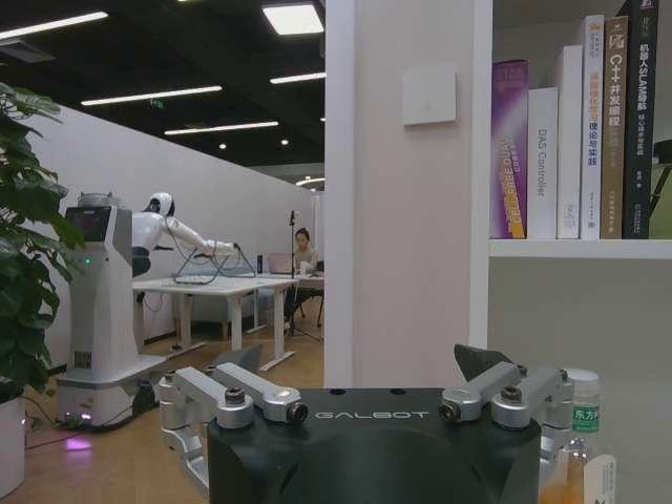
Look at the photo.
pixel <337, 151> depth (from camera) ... 0.71 m
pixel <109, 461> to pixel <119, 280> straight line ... 0.95 m
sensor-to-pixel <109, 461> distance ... 2.00 m
